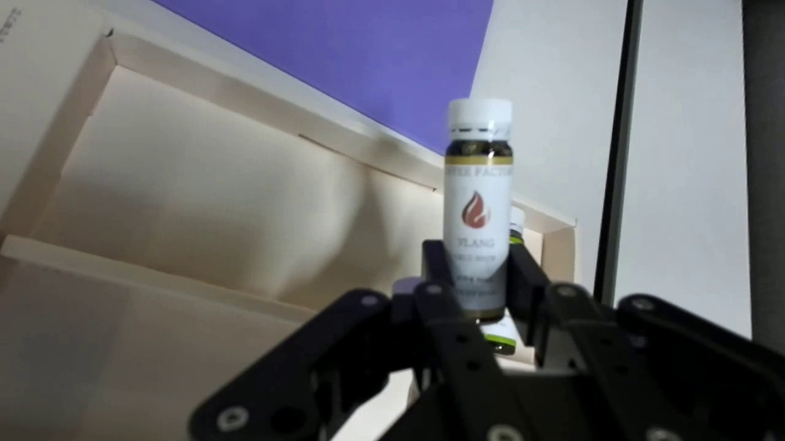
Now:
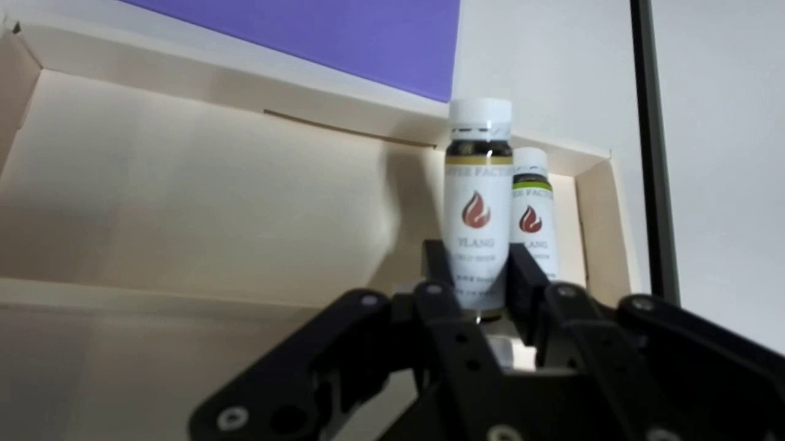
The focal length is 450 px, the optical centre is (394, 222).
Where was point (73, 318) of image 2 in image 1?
[113, 288]
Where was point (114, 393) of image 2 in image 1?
[138, 357]
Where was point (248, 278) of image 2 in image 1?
[262, 277]
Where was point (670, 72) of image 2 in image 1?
[639, 154]
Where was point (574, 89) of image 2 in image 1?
[557, 155]
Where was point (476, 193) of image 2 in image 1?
moved
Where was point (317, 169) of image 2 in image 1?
[333, 192]
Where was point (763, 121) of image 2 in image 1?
[707, 209]
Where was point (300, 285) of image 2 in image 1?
[304, 290]
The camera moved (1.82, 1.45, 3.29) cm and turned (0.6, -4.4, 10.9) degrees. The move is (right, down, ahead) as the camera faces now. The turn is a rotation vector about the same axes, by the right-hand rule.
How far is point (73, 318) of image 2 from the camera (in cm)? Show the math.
In image 1: (113, 288)
Lens distortion: small
Without the rotation = (113, 288) rotated by (-0.6, 4.4, -10.9) degrees = (175, 337)
Shift in x = 175 − 73 = 102 px
Pixels from centre = 175 − 394 = -219 px
Depth = (focal length × move right − pixels from centre × move ahead) / shift = (450 × 1.82 − (-219) × 3.29) / 102 = (819 − (-720.51)) / 102 = 1539.51 / 102 = 15.1 cm
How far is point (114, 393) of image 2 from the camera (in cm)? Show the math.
In image 1: (138, 357)
Lens distortion: small
Without the rotation = (138, 357) rotated by (-0.6, 4.4, -10.9) degrees = (210, 398)
Shift in x = 210 − 114 = 96 px
Pixels from centre = 210 − 394 = -184 px
Depth = (focal length × move right − pixels from centre × move ahead) / shift = (450 × 1.82 − (-184) × 3.29) / 96 = (819 − (-605.36)) / 96 = 1424.36 / 96 = 14.8 cm
